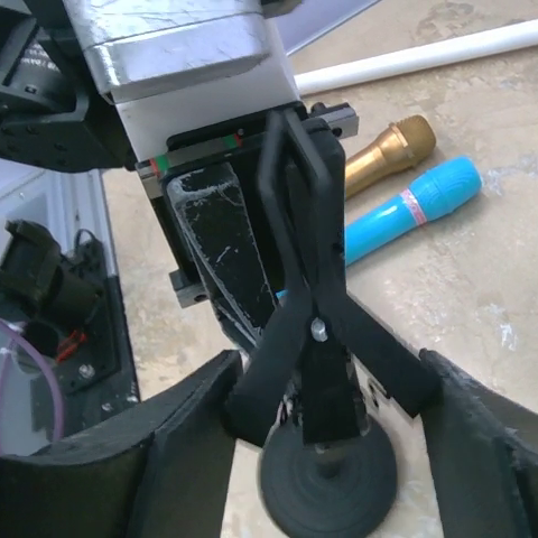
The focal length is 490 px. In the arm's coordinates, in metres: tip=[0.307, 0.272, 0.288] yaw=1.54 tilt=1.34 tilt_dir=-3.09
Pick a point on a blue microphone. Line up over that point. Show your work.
Blue microphone: pixel (445, 187)
Spot straight below the gripper: (331, 361)
Offset right in the image ≈ 0.028 m
Offset up in the image ≈ 0.237 m
Image right, in the arm's axes = (cos(yaw), sin(yaw)) = (cos(1.54), sin(1.54)) = (0.031, 1.000)
Image up, in the arm's axes = (-sin(yaw), cos(yaw)) = (-1.000, 0.031)
Move = offset right × image right + offset up × image up = 0.028 × (0.031, 1.000) + 0.237 × (-1.000, 0.031) = (-0.236, 0.035) m
New position = tip + move = (0.307, 0.272) + (-0.236, 0.035) = (0.071, 0.307) m
Distance to move = √((-0.236)² + 0.035²) = 0.239 m
Lined up to begin with (within 0.02 m)? 0.239 ≥ 0.02, so no
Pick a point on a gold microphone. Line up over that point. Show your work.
Gold microphone: pixel (402, 146)
Spot straight below the gripper: (331, 361)
Offset right in the image ≈ -0.007 m, ignoring height (the point only appears right of the landing spot because of the viewpoint)
Offset up in the image ≈ 0.300 m
Image right, in the arm's axes = (cos(yaw), sin(yaw)) = (cos(1.54), sin(1.54)) = (0.031, 1.000)
Image up, in the arm's axes = (-sin(yaw), cos(yaw)) = (-1.000, 0.031)
Move = offset right × image right + offset up × image up = -0.007 × (0.031, 1.000) + 0.300 × (-1.000, 0.031) = (-0.300, 0.002) m
New position = tip + move = (0.307, 0.272) + (-0.300, 0.002) = (0.007, 0.274) m
Distance to move = √((-0.300)² + 0.002²) = 0.300 m
Lined up to begin with (within 0.02 m)? 0.300 ≥ 0.02, so no
